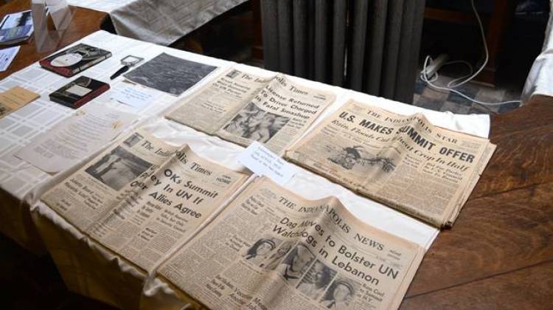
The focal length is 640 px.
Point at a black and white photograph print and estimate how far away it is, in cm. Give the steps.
Location: (169, 74)
Edges: (123, 75), (216, 68)
Apparent size = √((216 - 123)² + (75 - 68)²) = 93 px
True size ≈ 26.1 cm
Distance from the camera = focal length × true size / apparent size = 640 × 26.1 / 93 = 179.6 cm
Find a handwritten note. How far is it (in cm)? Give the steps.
Location: (266, 163)
Edges: (243, 151), (293, 176)
Apparent size = √((293 - 243)² + (176 - 151)²) = 56 px
True size ≈ 12.4 cm
Distance from the camera = focal length × true size / apparent size = 640 × 12.4 / 56 = 141.7 cm
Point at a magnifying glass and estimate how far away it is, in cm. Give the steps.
Location: (127, 65)
Edges: (110, 78), (139, 57)
Apparent size = √((139 - 110)² + (78 - 57)²) = 36 px
True size ≈ 10.6 cm
Distance from the camera = focal length × true size / apparent size = 640 × 10.6 / 36 = 188.4 cm
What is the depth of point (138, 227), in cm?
132.7
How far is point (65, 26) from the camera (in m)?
2.114
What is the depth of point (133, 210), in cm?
136.2
